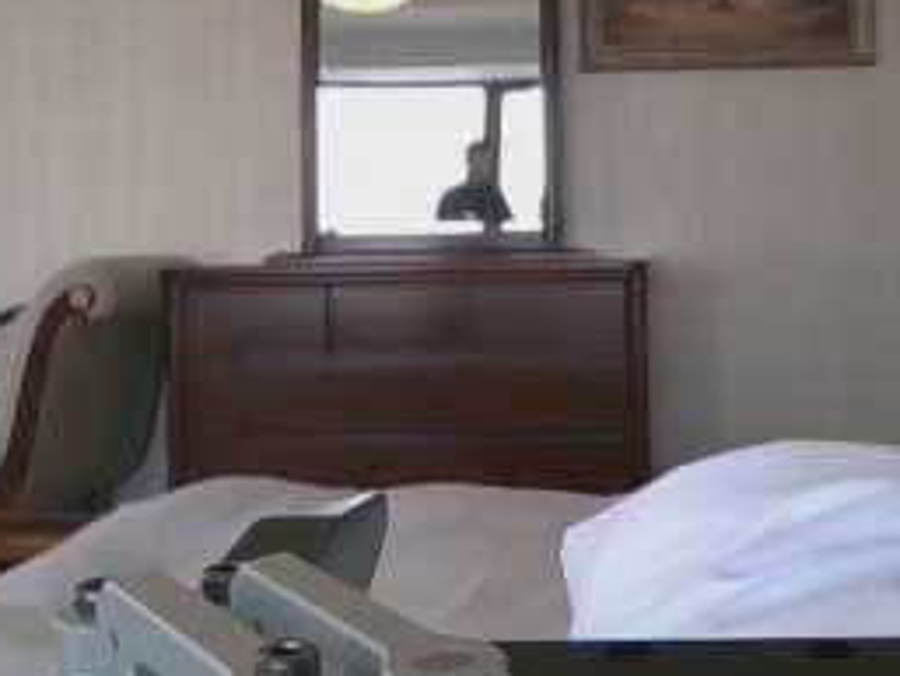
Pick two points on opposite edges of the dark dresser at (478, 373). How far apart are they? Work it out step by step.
Actual size ≈ 109.0 cm
Edges: (169, 373), (646, 373)
Size in the image = 646 − 169 = 477 px
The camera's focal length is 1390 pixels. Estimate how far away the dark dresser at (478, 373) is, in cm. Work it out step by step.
Distance from the camera = focal length × actual size / size in the image = 1390 × 109.0 / 477 = 317.6 cm
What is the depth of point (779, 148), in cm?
357.8
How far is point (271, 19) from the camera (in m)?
3.612
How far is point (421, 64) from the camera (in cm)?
357.0
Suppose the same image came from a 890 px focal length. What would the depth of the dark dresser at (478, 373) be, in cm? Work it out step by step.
Distance from the camera = focal length × actual size / size in the image = 890 × 109.0 / 477 = 203.4 cm
